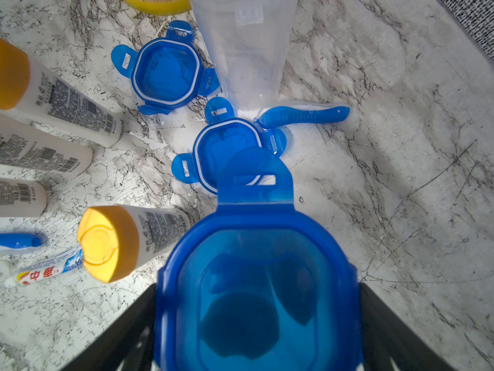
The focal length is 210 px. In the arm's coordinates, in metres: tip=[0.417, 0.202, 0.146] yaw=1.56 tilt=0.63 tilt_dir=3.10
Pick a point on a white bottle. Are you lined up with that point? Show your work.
White bottle: pixel (14, 83)
Spot straight below the gripper: (260, 298)
Error right in the picture: about -0.166 m
Error up in the picture: about 0.116 m
Picture right, in the arm's axes = (cos(yaw), sin(yaw)) = (cos(1.56), sin(1.56)) = (0.011, 1.000)
Picture up, in the arm's axes = (-sin(yaw), cos(yaw)) = (-1.000, 0.011)
Move = error right * picture right + error up * picture up = -0.166 * (0.011, 1.000) + 0.116 * (-1.000, 0.011) = (-0.118, -0.165) m
New position = tip + move = (0.417, 0.202) + (-0.118, -0.165) = (0.299, 0.037) m
Distance to move = sqrt((-0.118)^2 + (-0.165)^2) = 0.203 m
Lined up (within 0.02 m)? 0.203 >= 0.02, so no
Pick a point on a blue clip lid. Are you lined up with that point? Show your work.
Blue clip lid: pixel (166, 71)
Spot straight below the gripper: (260, 298)
Error right in the picture: about -0.113 m
Error up in the picture: about 0.199 m
Picture right, in the arm's axes = (cos(yaw), sin(yaw)) = (cos(1.56), sin(1.56)) = (0.011, 1.000)
Picture up, in the arm's axes = (-sin(yaw), cos(yaw)) = (-1.000, 0.011)
Move = error right * picture right + error up * picture up = -0.113 * (0.011, 1.000) + 0.199 * (-1.000, 0.011) = (-0.200, -0.111) m
New position = tip + move = (0.417, 0.202) + (-0.200, -0.111) = (0.217, 0.091) m
Distance to move = sqrt((-0.200)^2 + (-0.111)^2) = 0.229 m
Lined up (within 0.02 m)? 0.229 >= 0.02, so no
